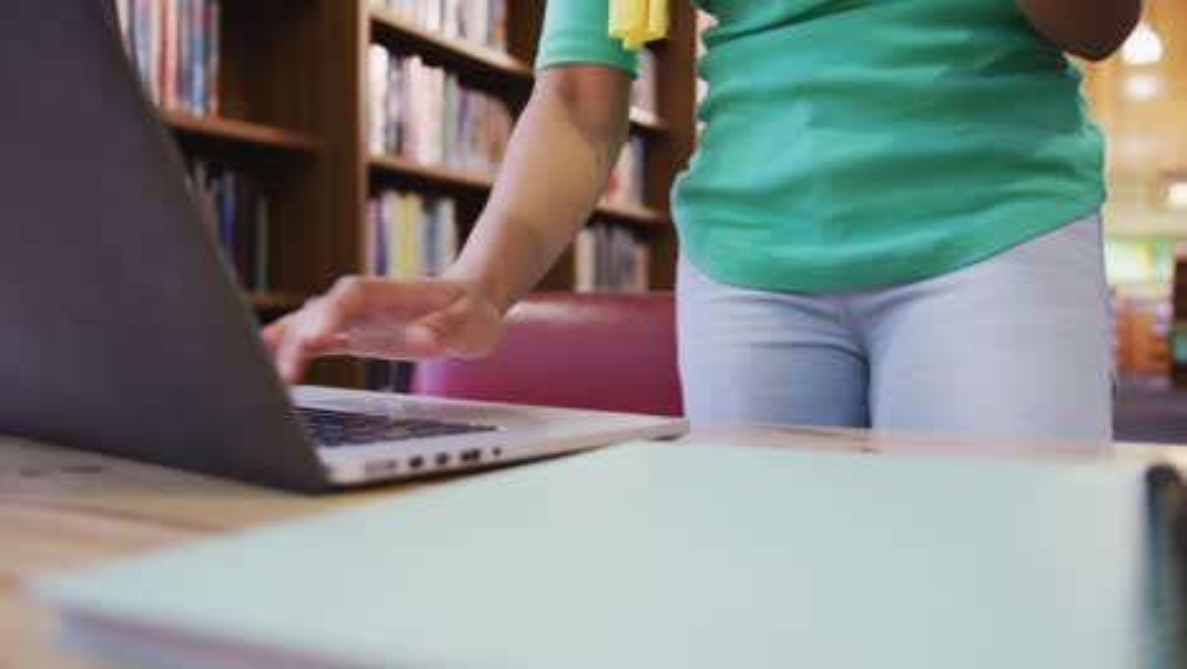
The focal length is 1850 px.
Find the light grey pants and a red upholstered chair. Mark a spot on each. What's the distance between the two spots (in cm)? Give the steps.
Light grey pants: at (916, 350), depth ~ 141.7 cm
Red upholstered chair: at (571, 356), depth ~ 201.3 cm
Gap across the image ~ 27.2 cm
Depth gap = 201.3 - 141.7 = 59.6 cm
Straight-line distance = sqrt(gap across the image**2 + depth gap**2) = sqrt(27.2**2 + 59.6**2) = 65.5 cm
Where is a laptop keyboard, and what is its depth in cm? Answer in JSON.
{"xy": [371, 426], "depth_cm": 113.4}
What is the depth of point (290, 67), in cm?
284.5
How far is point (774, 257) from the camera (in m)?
1.50
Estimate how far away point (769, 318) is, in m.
1.50
